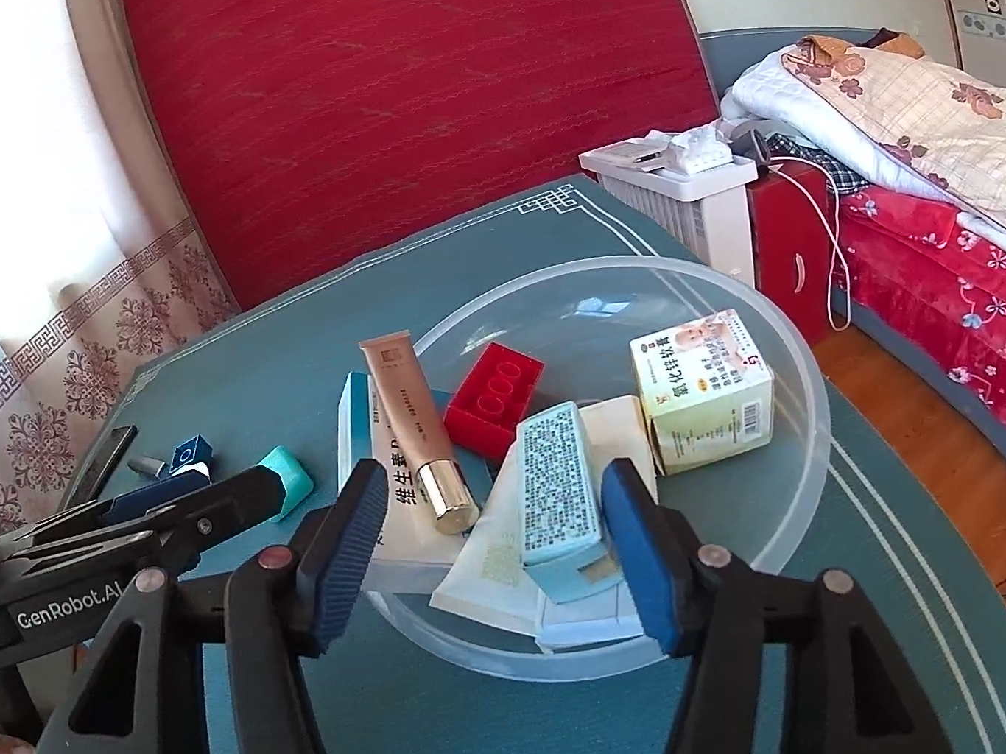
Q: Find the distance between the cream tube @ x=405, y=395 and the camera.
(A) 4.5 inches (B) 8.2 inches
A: B
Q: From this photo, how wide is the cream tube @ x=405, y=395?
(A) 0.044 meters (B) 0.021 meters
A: B
